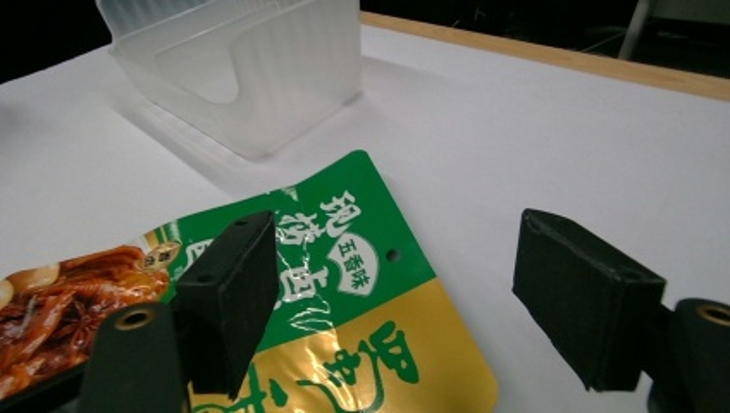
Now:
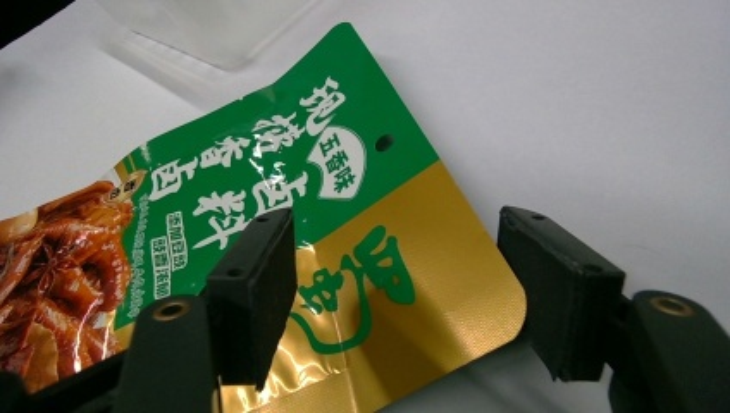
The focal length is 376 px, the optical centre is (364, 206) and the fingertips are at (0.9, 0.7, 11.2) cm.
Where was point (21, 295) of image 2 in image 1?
[53, 348]
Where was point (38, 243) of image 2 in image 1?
[68, 299]
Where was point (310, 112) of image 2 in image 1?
[330, 217]
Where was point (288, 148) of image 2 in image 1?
[310, 244]
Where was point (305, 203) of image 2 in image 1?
[326, 294]
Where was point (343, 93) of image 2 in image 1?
[359, 207]
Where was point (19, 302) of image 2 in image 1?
[51, 355]
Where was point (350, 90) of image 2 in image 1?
[364, 205]
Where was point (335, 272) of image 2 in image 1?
[353, 353]
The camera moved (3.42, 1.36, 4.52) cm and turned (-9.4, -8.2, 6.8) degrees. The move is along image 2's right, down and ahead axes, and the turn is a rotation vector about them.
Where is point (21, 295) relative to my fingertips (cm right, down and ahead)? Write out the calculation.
Same point in image 1: (53, 348)
Lens distortion: small
With the camera's turn undone = (53, 348) rotated by (9.4, 8.2, -6.8) degrees = (159, 299)
Parallax in x = 159 - 21 = 138 px
Pixels from centre = 159 - 364 = -205 px
Depth = (focal length × move right - pixels from centre × move ahead) / parallax = (376 × 3.42 - (-205) × 4.52) / 138 = (1285.92 - (-926.6)) / 138 = 2212.52 / 138 = 16.0 cm
Right of the camera = (x - centre x) × depth / focal length = (21 - 364) × 16.0 / 376 = -14.6 cm
Down from the camera = (y - centre y) × depth / focal length = (295 - 206) × 16.0 / 376 = 3.8 cm
From the fingertips = (right, down, depth) - fingertips = (-14.6, 3.8, 16.0) - (0.9, 0.7, 11.2) = (-15.5, 3.1, 4.8) cm
Would the fingertips close on that exact spot? no
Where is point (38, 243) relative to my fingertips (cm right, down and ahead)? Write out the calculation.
Same point in image 1: (68, 299)
Lens distortion: small
With the camera's turn undone = (68, 299) rotated by (9.4, 8.2, -6.8) degrees = (162, 257)
Parallax in x = 162 - 38 = 124 px
Pixels from centre = 162 - 364 = -202 px
Depth = (focal length × move right - pixels from centre × move ahead) / parallax = (376 × 3.42 - (-202) × 4.52) / 124 = (1285.92 - (-913.04)) / 124 = 2198.96 / 124 = 17.7 cm
Right of the camera ≈ -15.5 cm
Down from the camera ≈ 1.8 cm
From the fingertips = (right, down, depth) - fingertips = (-15.5, 1.8, 17.7) - (0.9, 0.7, 11.2) = (-16.4, 1.1, 6.5) cm
Would the fingertips close on that exact spot? no
